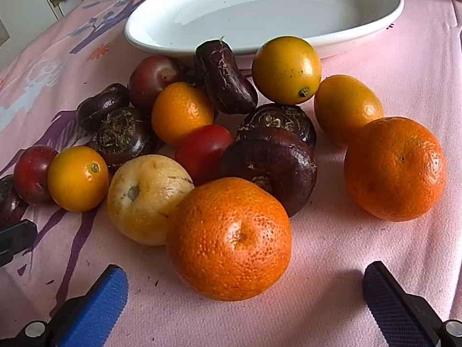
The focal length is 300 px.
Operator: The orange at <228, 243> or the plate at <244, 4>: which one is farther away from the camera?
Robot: Of the pair the orange at <228, 243> and the plate at <244, 4>, the one farther out is the plate.
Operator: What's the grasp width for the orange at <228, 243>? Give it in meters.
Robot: A gripper closing on the orange at <228, 243> needs an opening of about 0.044 m.
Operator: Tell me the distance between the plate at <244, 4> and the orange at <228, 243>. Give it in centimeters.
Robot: Straight-line distance, the plate at <244, 4> to the orange at <228, 243>: 27.9 cm.
